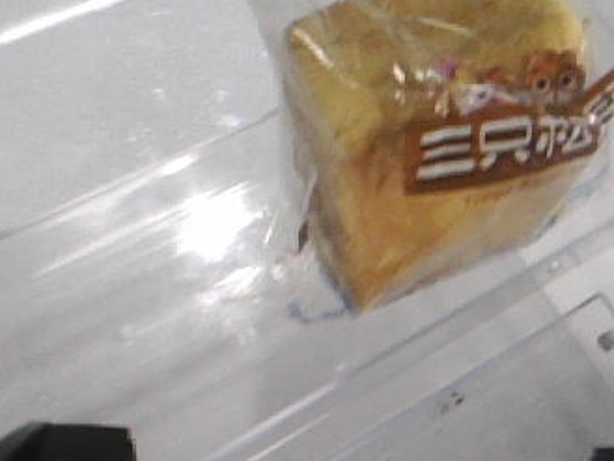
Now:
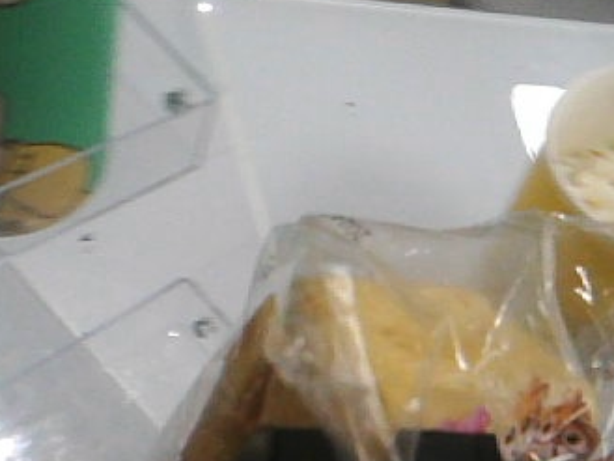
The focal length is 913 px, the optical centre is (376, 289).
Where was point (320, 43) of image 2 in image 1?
out of view
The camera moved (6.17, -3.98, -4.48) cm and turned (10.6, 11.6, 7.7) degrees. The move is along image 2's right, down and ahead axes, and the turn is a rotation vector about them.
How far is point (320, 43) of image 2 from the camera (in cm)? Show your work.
In image 1: out of view, so can't triangulate
Depth ≈ 65.6 cm
